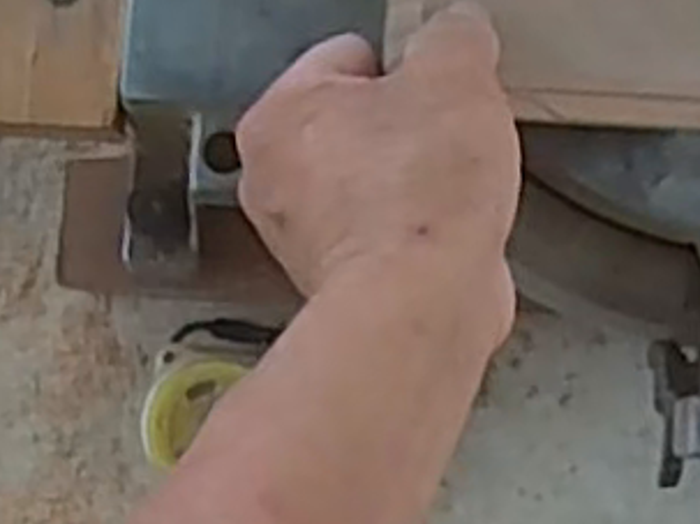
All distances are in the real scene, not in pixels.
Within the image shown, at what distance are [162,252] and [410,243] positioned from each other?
19.0cm

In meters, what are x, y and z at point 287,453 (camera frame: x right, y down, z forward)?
(-0.015, 0.046, 0.341)

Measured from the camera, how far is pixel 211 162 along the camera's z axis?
0.509m

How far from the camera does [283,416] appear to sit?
1.148 ft

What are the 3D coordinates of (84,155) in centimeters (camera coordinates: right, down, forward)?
(-11.3, -4.5, 59.9)

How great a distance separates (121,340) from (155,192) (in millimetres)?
82

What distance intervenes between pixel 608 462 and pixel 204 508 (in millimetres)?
313

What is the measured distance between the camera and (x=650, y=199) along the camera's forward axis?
1.671 feet

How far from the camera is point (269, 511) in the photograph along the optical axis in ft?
1.081

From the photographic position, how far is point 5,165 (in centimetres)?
61.3

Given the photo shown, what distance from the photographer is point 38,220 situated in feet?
2.001

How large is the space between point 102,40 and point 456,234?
0.184 meters

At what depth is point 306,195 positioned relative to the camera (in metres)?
0.424

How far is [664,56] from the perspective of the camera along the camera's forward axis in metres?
0.489

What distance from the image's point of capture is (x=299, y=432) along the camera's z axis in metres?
0.346

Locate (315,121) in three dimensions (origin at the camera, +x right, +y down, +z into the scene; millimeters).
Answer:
(-11, -42, 426)
